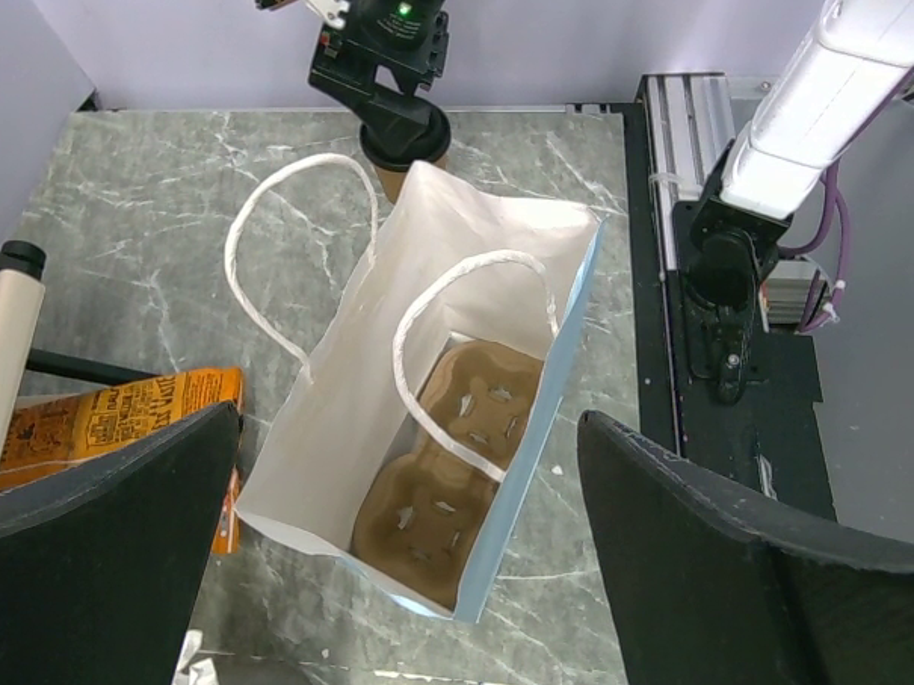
Operator: Is the white bag located at (446, 241) found on the right side of the jaws from the camera's view? (yes/no)
Robot: yes
Operator: Distance of the brown pulp cup carrier from the gripper fingertips?
Robot: The Euclidean distance from the gripper fingertips to the brown pulp cup carrier is 15 inches.
Operator: Measured only along the gripper's pointing direction, how far away from the fingertips is the white bag located at (446, 241)?
Robot: The forward offset of the white bag located at (446, 241) from the gripper's fingertips along the gripper's pointing direction is 8 inches.
